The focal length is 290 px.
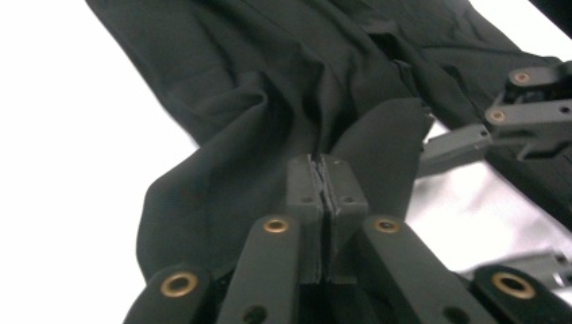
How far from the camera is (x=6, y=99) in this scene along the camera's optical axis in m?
0.125

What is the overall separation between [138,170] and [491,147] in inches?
6.56

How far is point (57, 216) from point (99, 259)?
0.078 feet

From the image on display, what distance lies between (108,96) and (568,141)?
0.710 feet

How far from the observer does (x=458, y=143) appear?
14.4 centimetres

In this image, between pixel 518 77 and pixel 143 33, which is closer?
pixel 518 77

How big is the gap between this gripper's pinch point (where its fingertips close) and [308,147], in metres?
0.053

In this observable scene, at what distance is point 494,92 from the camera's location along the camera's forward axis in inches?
10.63

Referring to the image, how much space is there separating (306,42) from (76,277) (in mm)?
182

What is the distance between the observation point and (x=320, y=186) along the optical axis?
0.290 feet

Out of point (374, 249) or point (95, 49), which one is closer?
point (374, 249)

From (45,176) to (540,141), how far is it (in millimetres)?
218

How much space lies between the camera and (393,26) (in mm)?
210

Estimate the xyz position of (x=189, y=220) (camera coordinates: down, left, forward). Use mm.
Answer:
(22, 37, 111)

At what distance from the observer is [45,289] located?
10.3 cm

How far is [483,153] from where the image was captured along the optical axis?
14.3cm

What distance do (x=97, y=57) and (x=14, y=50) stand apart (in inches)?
1.30

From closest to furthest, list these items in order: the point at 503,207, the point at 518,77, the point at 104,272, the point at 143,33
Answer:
the point at 104,272, the point at 518,77, the point at 143,33, the point at 503,207

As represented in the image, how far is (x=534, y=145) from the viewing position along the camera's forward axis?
5.46 inches

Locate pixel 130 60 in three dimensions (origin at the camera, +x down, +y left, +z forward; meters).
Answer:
(-0.054, 0.083, 0.155)

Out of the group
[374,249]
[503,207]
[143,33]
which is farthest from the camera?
[503,207]

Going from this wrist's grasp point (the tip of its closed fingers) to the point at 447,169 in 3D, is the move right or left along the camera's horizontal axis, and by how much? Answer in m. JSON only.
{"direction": "right", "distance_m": 0.070}

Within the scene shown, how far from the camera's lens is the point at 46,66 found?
0.451 feet

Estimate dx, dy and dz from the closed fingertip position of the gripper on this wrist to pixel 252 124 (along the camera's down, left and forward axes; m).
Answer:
(-0.026, 0.026, 0.032)

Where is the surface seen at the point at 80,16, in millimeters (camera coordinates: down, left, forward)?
(-78, 110, 156)

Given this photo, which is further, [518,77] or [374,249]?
[518,77]

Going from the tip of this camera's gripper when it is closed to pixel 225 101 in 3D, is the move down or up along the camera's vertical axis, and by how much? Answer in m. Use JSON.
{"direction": "up", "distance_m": 0.039}
